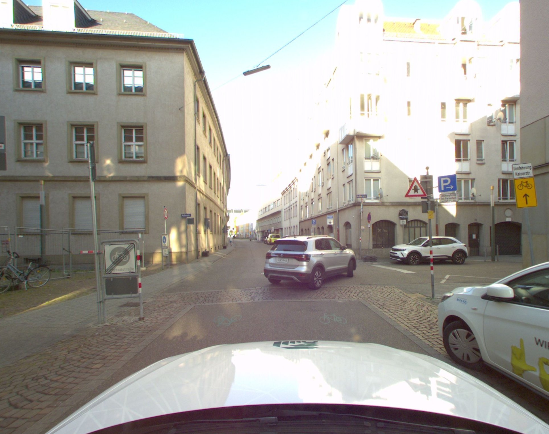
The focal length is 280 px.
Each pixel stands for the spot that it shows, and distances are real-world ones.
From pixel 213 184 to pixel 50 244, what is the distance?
47.0 ft

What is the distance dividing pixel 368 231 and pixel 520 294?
15.4 meters

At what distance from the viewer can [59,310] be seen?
6.50 metres

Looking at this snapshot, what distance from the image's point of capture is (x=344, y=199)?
2039 centimetres

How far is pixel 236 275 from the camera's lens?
1121cm

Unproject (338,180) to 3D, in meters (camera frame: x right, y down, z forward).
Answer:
(5.03, -2.80, 21.52)

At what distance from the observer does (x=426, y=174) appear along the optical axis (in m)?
18.0

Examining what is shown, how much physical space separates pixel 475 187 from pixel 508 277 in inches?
726

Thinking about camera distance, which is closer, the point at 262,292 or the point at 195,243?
the point at 262,292

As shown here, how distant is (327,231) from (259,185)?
1745 cm

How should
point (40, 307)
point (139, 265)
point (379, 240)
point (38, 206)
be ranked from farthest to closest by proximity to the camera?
1. point (379, 240)
2. point (38, 206)
3. point (40, 307)
4. point (139, 265)

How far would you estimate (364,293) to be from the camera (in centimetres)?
740

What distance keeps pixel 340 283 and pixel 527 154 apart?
563 centimetres

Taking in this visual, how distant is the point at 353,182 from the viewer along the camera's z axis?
18.2 m

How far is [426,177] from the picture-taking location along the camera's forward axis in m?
18.0

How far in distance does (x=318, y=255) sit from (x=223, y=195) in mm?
32361

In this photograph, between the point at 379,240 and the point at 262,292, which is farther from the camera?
the point at 379,240

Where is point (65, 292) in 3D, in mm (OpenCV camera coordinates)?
(-6241, 2269, 8557)

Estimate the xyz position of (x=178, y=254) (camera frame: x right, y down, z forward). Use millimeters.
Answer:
(-5775, 2275, 17016)

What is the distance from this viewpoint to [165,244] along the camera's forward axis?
47.8 feet

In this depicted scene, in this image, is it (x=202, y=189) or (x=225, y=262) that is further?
(x=202, y=189)

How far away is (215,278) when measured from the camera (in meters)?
10.5

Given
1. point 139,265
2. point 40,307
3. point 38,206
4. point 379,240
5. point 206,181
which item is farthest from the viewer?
point 206,181
